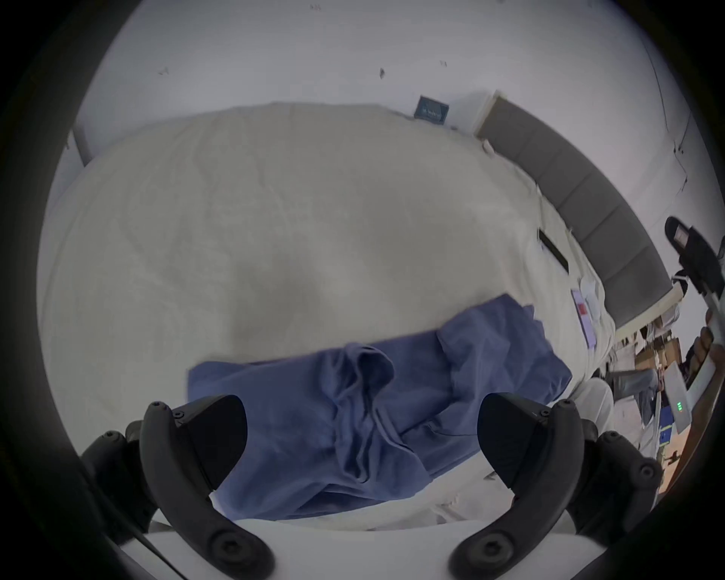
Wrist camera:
How far apart are pixel x=403, y=169 and pixel x=519, y=378 in real space, point to point? A rough figure will do. Don't use digits. -> Forty-four centimetres.
Give me the direct distance from pixel x=384, y=235 to pixel x=320, y=159. A rough figure will do. Don't use digits. -> Twenty-two centimetres.
Give me the depth of pixel x=320, y=159. A rough figure will do. Don't use digits. -> Thirty-seven centimetres.
Could you estimate how far pixel x=403, y=169 is from the camera? A rough figure will do. Don't use digits. -> Forty-two centimetres.
Relative to the camera, is pixel x=384, y=235 farther off than pixel x=222, y=334? -> Yes.
